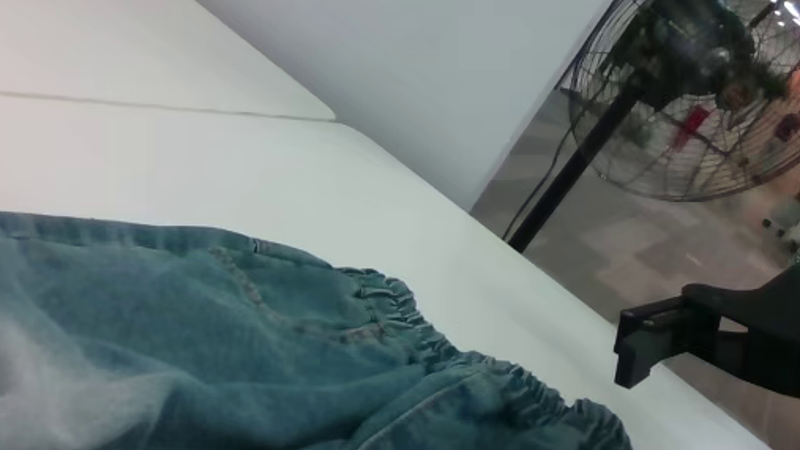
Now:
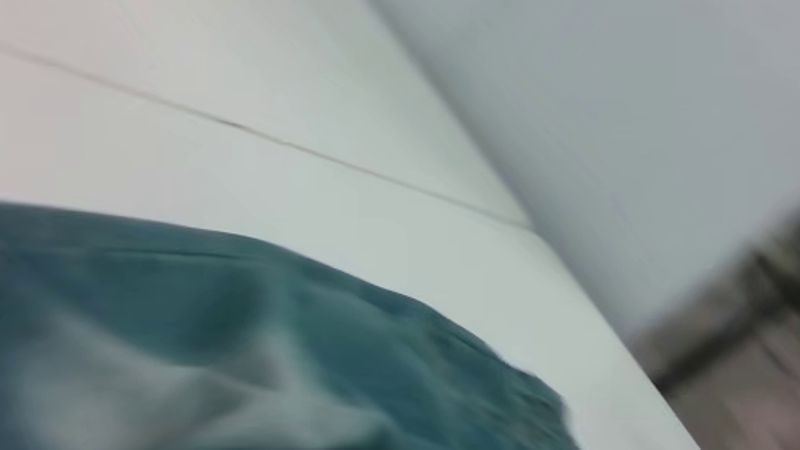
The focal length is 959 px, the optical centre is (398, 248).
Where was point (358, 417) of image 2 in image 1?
[143, 385]
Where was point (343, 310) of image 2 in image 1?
[106, 264]
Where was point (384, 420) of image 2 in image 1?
[180, 378]
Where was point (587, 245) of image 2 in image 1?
[395, 118]
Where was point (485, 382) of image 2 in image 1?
[310, 294]
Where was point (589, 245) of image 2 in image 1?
[396, 117]
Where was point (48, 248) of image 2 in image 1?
out of view
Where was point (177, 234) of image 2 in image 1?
out of view
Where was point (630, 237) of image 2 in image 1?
[435, 97]
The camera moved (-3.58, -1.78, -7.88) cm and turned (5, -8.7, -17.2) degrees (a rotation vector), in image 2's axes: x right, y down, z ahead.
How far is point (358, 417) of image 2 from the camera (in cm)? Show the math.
Same point in image 1: (143, 385)
Lens distortion: small
With the camera's turn undone = (143, 385) rotated by (-5, 8.7, 17.2) degrees = (249, 406)
Disparity in x = 249 - 358 = -109 px
Pixels from centre = 249 - 398 = -149 px
Depth = (focal length * move right - pixels from centre * move ahead) / disparity = (959 * (-3.58) - (-149) * (-7.88)) / (-109) = (-3433.22 - 1174.12) / (-109) = -4607.34 / (-109) = 42.3 cm
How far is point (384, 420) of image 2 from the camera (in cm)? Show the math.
Same point in image 1: (180, 378)
Lens distortion: small
With the camera's turn undone = (180, 378) rotated by (-5, 8.7, 17.2) degrees = (285, 411)
Disparity in x = 285 - 384 = -99 px
Pixels from centre = 285 - 398 = -113 px
Depth = (focal length * move right - pixels from centre * move ahead) / disparity = (959 * (-3.58) - (-113) * (-7.88)) / (-99) = (-3433.22 - 890.44) / (-99) = -4323.66 / (-99) = 43.7 cm
